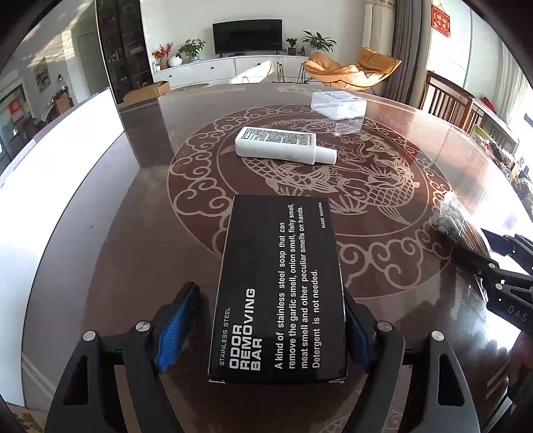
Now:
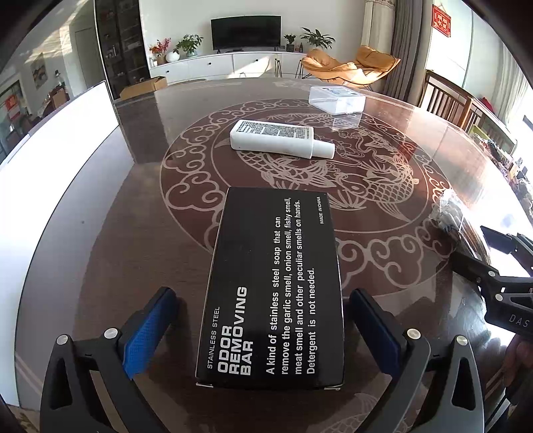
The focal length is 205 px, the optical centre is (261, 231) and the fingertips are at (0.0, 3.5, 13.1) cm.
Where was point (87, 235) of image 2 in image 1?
[94, 239]
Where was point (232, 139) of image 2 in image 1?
[237, 146]
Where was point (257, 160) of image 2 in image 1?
[261, 167]
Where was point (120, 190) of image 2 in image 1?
[127, 195]
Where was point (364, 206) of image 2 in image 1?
[365, 210]
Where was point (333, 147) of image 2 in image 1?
[335, 152]
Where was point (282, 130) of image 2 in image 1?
[285, 137]
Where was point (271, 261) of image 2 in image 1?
[277, 264]
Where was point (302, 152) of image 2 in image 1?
[305, 158]
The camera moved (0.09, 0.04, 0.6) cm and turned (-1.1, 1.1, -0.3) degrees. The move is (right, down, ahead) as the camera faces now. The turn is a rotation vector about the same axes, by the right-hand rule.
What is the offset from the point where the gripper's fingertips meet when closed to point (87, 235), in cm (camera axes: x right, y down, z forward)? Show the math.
Same point in image 1: (94, 239)
Lens distortion: too large to triangulate
Depth by eye ≈ 14.1 cm
Right of the camera ≈ -16.3 cm
Down from the camera ≈ 0.4 cm
From the fingertips = (right, down, depth) - fingertips = (-16.3, 0.4, 14.1) - (0.0, 3.5, 13.1) = (-16.3, -3.1, 1.0) cm
Would the fingertips close on that exact spot? no
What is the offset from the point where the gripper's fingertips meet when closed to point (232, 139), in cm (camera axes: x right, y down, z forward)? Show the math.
Same point in image 1: (237, 146)
Lens distortion: small
Corrected for the turn = (237, 146) rotated by (1.1, -1.1, 0.3) degrees = (233, 141)
Disparity in y = 141 - 139 = 2 px, too small to triangulate
Depth by eye ≈ 19.2 cm
Right of the camera ≈ -3.0 cm
Down from the camera ≈ -9.3 cm
From the fingertips = (right, down, depth) - fingertips = (-3.0, -9.3, 19.2) - (0.0, 3.5, 13.1) = (-3.0, -12.8, 6.1) cm
Would the fingertips close on that exact spot? no
